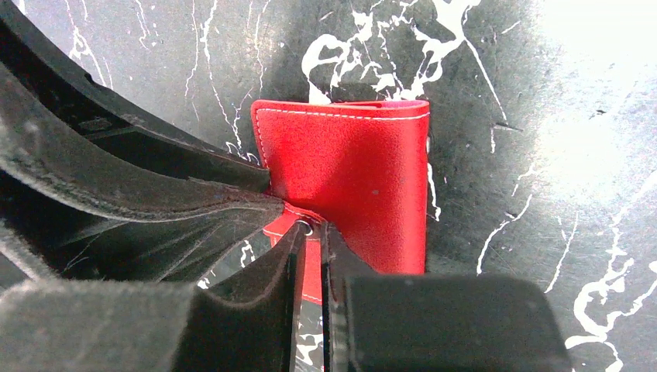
<question>How far is the spot at pixel (486, 166) located from the card holder near (357, 194)?
a. 5.1 cm
b. 2.7 cm
c. 9.7 cm</question>
<answer>a</answer>
<question>Kindly provide the distance between the spot at pixel (531, 241) and the spot at pixel (311, 271).
a. 10.0 cm
b. 3.6 cm
c. 6.0 cm</question>
<answer>a</answer>
<question>Length of the straight line joining the spot at pixel (318, 210) and the spot at pixel (541, 167)?
a. 4.7 cm
b. 8.9 cm
c. 16.7 cm
d. 31.6 cm</question>
<answer>b</answer>
<question>What's the depth to the card holder near (357, 194)?
a. 9.8 cm
b. 7.0 cm
c. 5.0 cm
d. 13.8 cm</question>
<answer>d</answer>
<question>What's the distance to the spot at pixel (541, 167) from the camera position?
a. 25.4 cm
b. 12.1 cm
c. 5.8 cm</question>
<answer>b</answer>
<question>Estimate the true distance between the spot at pixel (318, 130) and the spot at pixel (486, 250).
a. 8.9 cm
b. 5.8 cm
c. 13.7 cm</question>
<answer>a</answer>
